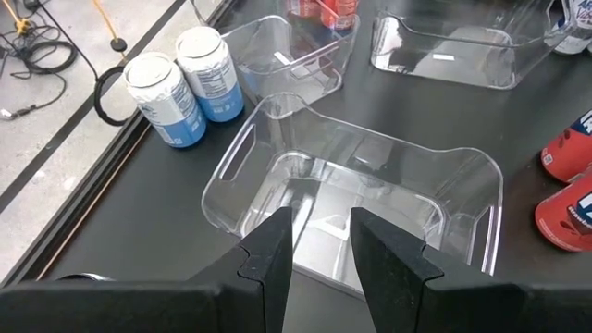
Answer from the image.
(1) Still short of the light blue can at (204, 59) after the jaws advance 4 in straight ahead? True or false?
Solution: True.
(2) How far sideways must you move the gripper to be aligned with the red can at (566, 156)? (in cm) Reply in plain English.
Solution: The lateral move that lines the hand up with the red can at (566, 156) is 31.2 cm right.
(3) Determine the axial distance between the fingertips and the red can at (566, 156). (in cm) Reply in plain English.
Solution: The along-axis distance from the fingertips to the red can at (566, 156) works out to 24.6 cm.
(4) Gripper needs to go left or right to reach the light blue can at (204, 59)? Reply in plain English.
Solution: To grasp the light blue can at (204, 59), the jaws have to slide left.
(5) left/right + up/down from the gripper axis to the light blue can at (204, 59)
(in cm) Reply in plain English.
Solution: The in-plane displacement from the gripper axis to the light blue can at (204, 59) amounts to 12.2 cm left and 5.7 cm up.
